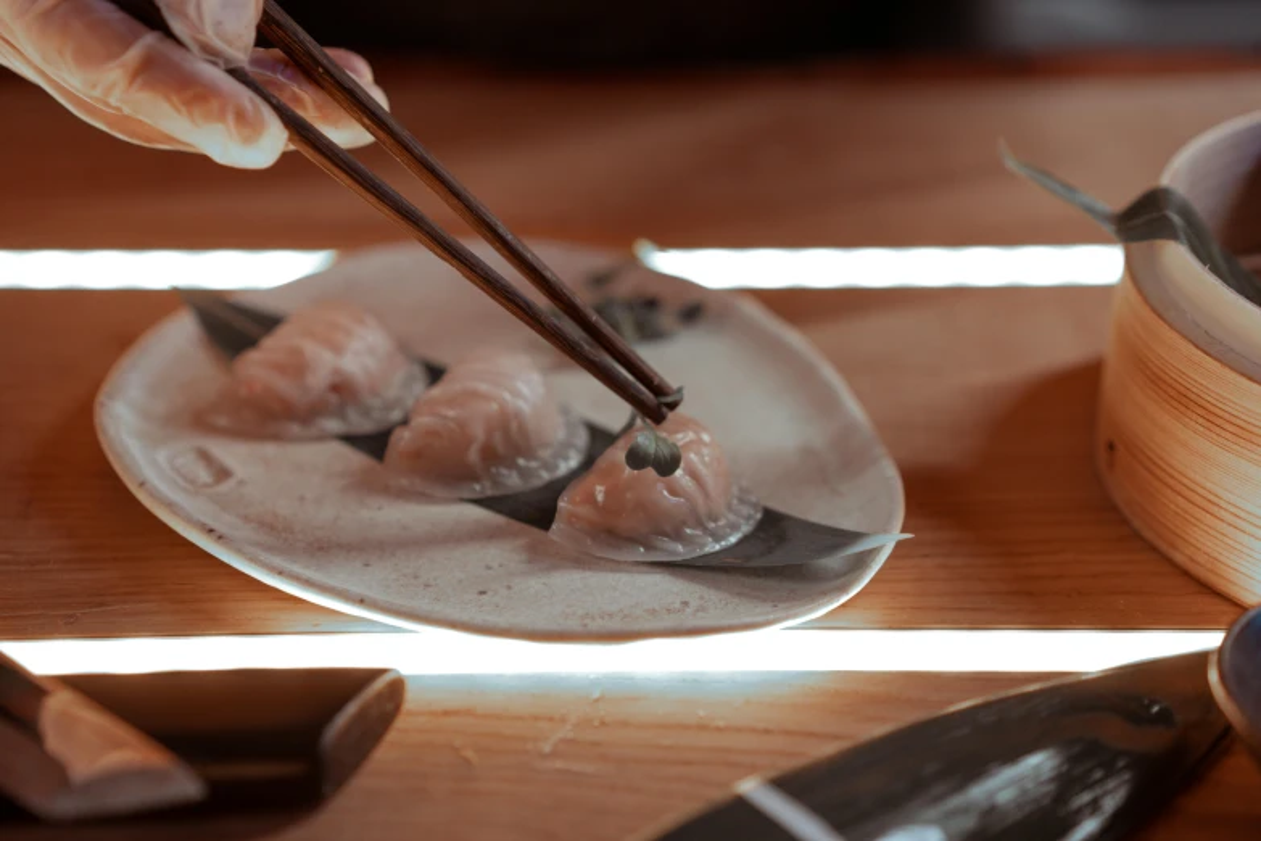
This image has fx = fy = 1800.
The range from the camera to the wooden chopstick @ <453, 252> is 19.8 in.
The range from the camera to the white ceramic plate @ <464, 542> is 20.6 in.
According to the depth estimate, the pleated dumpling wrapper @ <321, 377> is 22.7 in from the camera.
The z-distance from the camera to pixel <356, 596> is 18.9 in.
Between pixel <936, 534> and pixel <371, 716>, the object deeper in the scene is pixel <936, 534>.
